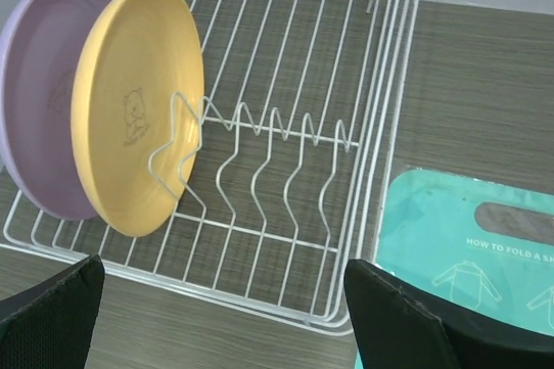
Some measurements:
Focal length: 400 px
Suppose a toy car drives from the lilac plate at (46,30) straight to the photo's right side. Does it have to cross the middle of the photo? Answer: Yes
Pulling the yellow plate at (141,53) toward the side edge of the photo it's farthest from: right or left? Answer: Right
